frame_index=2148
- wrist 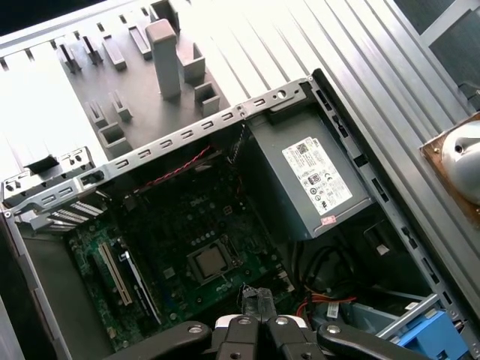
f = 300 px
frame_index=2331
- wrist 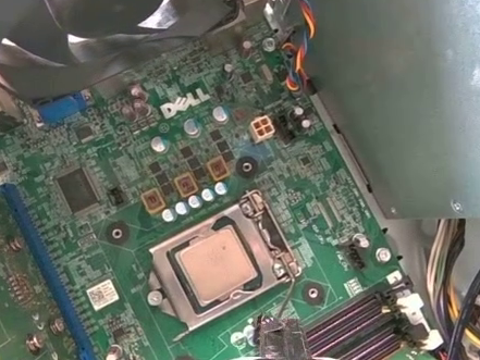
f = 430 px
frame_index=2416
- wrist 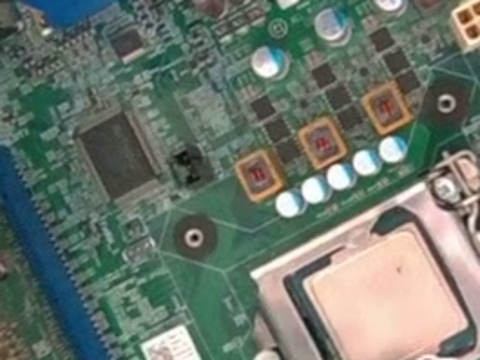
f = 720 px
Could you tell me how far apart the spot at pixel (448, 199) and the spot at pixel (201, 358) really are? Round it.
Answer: 3 inches
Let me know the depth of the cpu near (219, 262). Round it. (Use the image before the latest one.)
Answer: 9 inches
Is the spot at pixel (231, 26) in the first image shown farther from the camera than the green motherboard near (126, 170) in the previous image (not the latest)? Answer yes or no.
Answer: yes
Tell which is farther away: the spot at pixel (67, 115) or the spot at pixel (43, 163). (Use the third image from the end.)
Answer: the spot at pixel (67, 115)
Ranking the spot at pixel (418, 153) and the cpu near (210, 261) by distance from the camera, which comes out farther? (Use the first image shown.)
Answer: the spot at pixel (418, 153)
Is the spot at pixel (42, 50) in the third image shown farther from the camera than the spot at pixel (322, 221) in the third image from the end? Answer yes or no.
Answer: no
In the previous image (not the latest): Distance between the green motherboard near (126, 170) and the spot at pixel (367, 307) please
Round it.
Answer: 6 inches
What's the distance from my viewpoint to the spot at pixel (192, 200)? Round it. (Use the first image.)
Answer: 17 inches
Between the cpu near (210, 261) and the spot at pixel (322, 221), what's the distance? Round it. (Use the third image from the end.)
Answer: 7 inches
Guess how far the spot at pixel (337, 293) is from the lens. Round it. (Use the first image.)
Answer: 16 inches
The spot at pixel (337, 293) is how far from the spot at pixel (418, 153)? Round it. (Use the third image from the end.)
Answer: 11 inches
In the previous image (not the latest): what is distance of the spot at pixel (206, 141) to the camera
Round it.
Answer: 9 inches
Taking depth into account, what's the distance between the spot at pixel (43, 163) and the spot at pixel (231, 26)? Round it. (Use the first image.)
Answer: 16 inches
